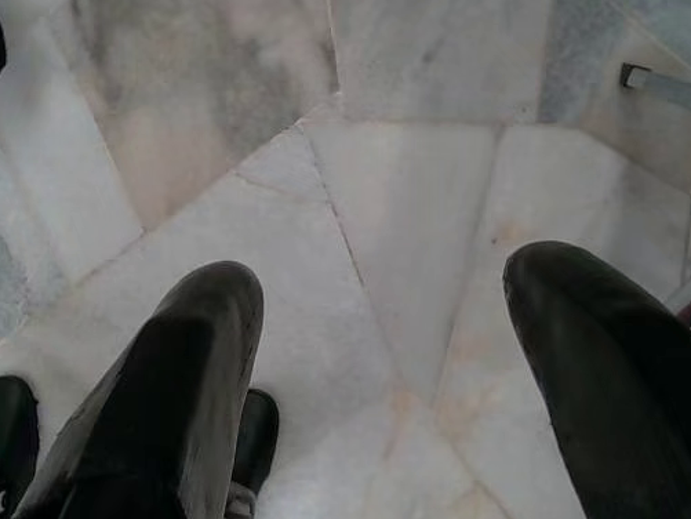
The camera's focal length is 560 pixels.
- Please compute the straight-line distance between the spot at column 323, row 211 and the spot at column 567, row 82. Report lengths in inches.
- It comes to 12.9 inches.
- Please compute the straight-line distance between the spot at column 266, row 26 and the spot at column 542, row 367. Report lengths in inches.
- It comes to 26.3 inches.
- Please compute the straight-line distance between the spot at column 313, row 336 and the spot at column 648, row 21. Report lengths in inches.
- It comes to 21.5 inches.
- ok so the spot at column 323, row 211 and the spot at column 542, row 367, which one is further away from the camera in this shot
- The spot at column 323, row 211 is further away.
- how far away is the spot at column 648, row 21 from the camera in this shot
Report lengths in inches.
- Looks like 26.8 inches.
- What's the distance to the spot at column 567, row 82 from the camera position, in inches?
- The camera is 26.5 inches from the spot at column 567, row 82.
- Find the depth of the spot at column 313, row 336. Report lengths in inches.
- About 25.2 inches from the camera.
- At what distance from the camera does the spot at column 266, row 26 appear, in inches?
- It's roughly 26.5 inches from the lens.
